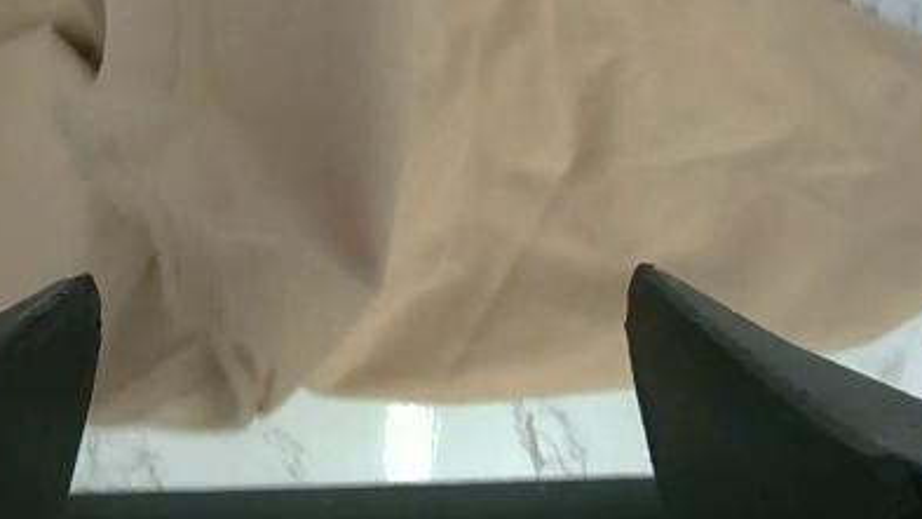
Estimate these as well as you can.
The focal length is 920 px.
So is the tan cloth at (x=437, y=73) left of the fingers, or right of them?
Easy: right.
